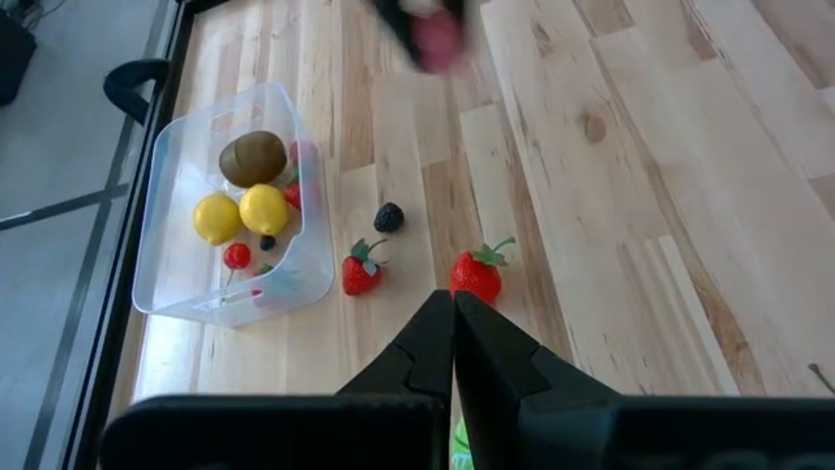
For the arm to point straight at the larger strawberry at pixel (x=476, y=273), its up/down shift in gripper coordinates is 2.6 inches down.
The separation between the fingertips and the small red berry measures 12.9 inches.
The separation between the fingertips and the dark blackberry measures 9.8 inches.
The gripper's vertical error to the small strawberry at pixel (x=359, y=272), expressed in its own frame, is 3.2 inches down.
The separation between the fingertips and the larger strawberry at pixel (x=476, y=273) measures 7.3 inches.
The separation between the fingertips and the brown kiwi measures 13.4 inches.
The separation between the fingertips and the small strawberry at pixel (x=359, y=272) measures 9.0 inches.
